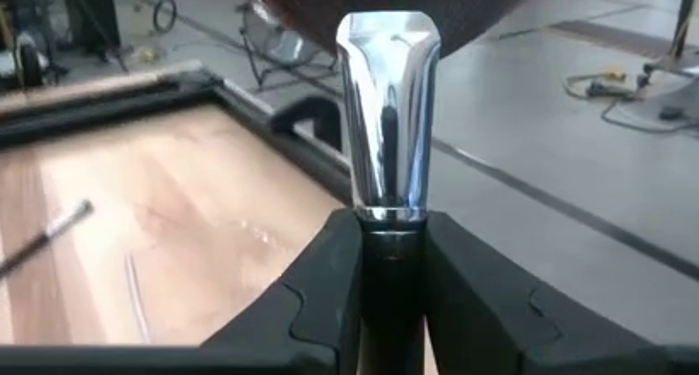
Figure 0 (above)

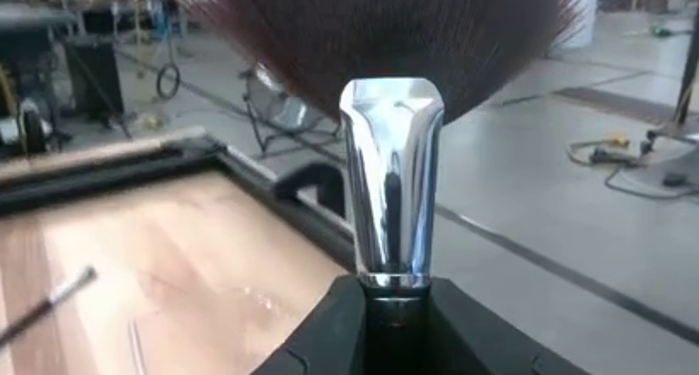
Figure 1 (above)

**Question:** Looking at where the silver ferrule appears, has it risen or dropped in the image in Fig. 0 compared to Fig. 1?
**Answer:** risen

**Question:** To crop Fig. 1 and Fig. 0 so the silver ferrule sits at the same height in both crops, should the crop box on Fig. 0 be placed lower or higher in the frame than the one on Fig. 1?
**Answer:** higher

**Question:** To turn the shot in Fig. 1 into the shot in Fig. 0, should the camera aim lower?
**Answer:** yes

